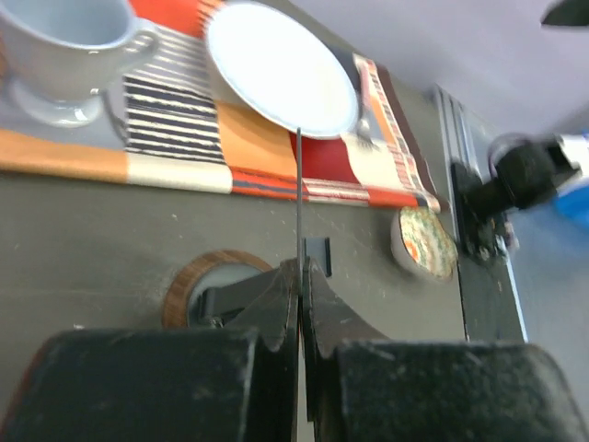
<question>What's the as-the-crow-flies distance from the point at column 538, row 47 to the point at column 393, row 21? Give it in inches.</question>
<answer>11.1 in</answer>
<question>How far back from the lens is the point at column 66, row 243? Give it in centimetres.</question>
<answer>25.9 cm</answer>
